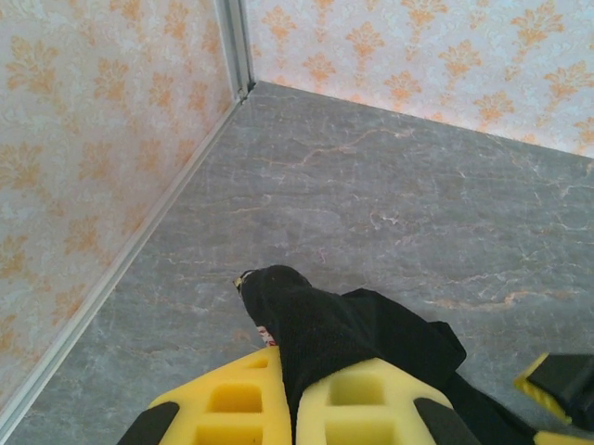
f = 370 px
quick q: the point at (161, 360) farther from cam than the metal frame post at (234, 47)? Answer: no
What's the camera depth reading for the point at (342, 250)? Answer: 46.5 centimeters
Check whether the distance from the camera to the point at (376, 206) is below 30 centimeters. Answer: no
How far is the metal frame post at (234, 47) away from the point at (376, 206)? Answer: 36.4 centimeters
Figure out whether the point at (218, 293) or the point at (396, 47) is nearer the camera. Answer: the point at (218, 293)
